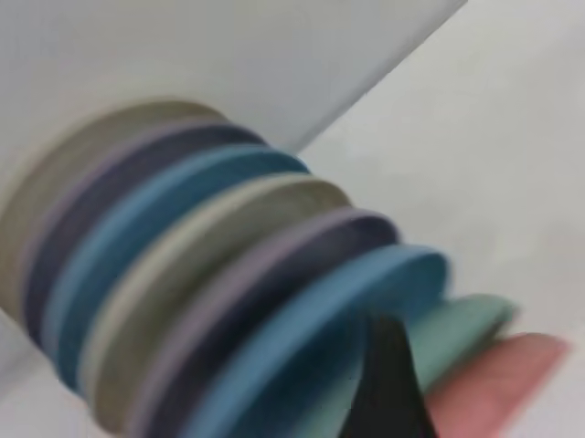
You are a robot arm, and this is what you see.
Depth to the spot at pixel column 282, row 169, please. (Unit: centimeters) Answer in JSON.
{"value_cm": 32}
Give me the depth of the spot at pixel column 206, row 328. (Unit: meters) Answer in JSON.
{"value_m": 0.23}
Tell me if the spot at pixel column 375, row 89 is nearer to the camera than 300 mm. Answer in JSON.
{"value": false}
